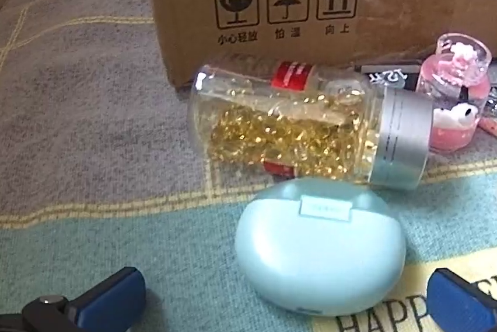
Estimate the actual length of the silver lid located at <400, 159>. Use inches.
1.5
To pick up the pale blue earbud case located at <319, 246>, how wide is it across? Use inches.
2.3
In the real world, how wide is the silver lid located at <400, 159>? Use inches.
0.7
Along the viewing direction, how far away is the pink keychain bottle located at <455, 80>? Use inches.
6.8
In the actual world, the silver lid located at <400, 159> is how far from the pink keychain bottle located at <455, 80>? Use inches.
1.9
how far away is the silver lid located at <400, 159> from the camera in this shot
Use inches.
6.1
